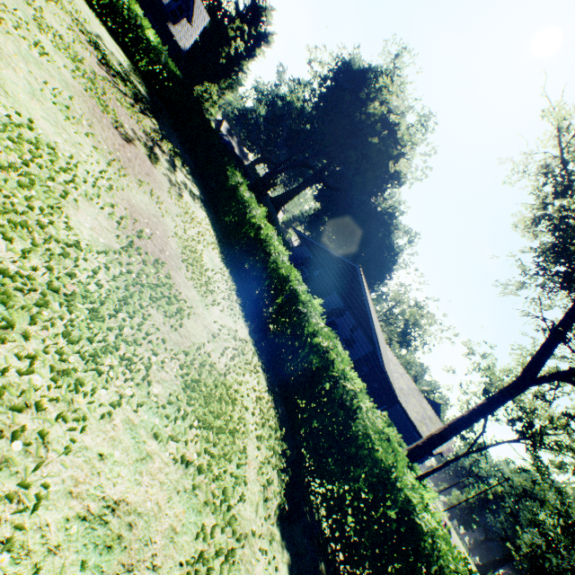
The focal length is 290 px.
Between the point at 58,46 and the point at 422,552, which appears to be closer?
the point at 422,552

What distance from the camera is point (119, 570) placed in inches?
106

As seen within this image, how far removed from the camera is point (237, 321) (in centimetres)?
934

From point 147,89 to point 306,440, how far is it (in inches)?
895

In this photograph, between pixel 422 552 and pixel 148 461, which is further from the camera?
pixel 422 552

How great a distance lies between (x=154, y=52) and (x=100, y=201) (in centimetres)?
2139

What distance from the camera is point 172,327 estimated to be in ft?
18.0

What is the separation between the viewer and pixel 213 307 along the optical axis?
8.05 meters

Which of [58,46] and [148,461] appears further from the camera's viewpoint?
[58,46]

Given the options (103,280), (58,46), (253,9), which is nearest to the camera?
(103,280)

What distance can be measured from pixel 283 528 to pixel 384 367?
35.0 ft

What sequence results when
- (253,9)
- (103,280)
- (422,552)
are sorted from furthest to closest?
(253,9), (422,552), (103,280)

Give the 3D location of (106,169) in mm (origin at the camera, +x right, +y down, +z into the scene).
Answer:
(-4516, -2947, 7172)

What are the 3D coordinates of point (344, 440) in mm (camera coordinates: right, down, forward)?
(1676, 4500, 8445)

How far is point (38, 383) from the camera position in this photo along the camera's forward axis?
276cm

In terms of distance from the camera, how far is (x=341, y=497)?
776cm

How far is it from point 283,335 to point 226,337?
3374 millimetres

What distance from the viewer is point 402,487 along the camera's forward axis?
745 cm

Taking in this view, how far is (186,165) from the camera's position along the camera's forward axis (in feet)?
54.0

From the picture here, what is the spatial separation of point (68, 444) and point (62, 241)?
285cm

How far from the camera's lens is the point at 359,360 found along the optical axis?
17234 mm

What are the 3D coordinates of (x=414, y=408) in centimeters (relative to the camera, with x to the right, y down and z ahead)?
(1073, 1020, 2427)

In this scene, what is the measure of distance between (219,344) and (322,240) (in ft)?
196
